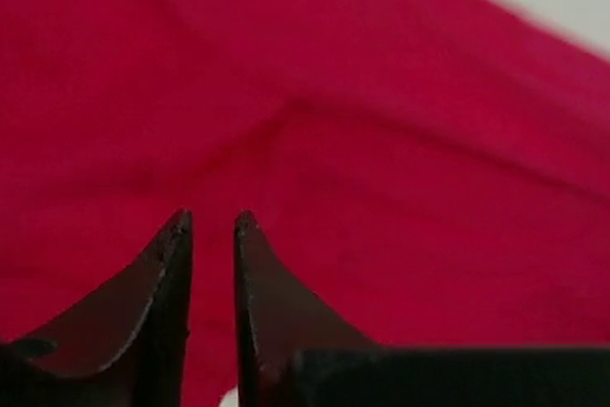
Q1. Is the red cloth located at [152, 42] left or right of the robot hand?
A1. Left.

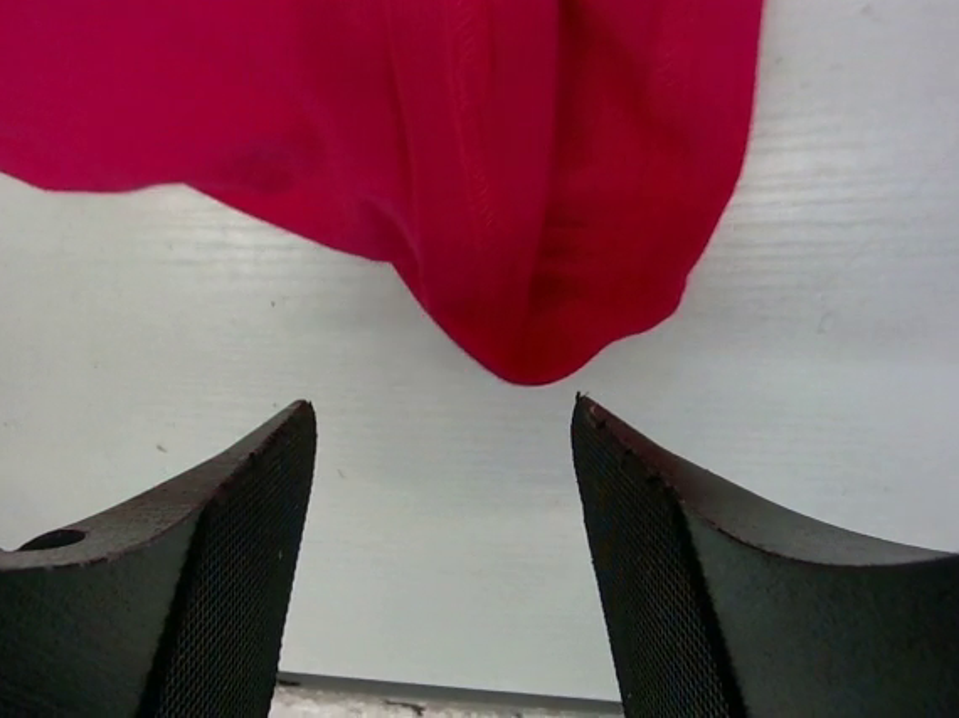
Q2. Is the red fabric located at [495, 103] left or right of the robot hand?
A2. Right.

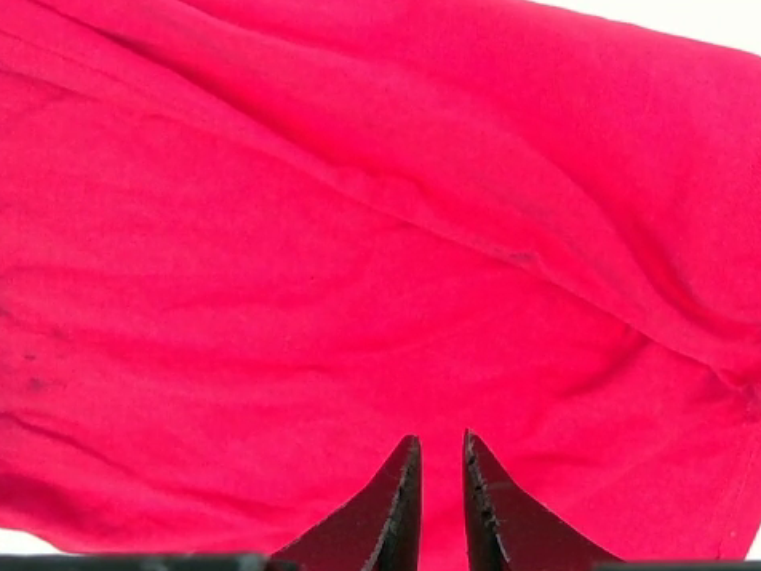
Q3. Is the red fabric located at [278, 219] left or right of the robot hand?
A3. Left.

